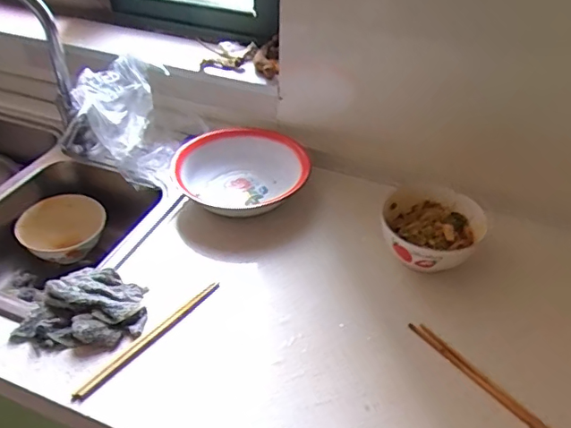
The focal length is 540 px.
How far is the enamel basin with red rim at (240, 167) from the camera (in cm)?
95.2
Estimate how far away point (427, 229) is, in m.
0.792
